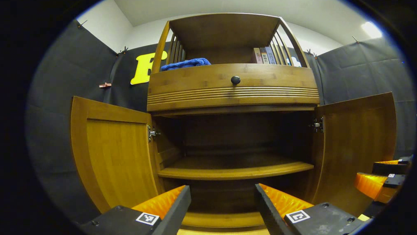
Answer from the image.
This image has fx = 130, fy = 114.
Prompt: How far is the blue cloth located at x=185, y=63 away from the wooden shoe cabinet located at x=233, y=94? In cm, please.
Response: 23.9 centimeters.

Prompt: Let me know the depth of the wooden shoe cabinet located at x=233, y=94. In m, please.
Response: 0.368 meters.

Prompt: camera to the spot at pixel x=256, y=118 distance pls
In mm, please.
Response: 698 millimeters.

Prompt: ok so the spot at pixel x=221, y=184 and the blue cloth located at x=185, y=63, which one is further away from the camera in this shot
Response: The spot at pixel x=221, y=184.

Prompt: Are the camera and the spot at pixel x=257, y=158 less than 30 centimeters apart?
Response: Nope.

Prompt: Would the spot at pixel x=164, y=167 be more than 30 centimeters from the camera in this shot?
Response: Yep.

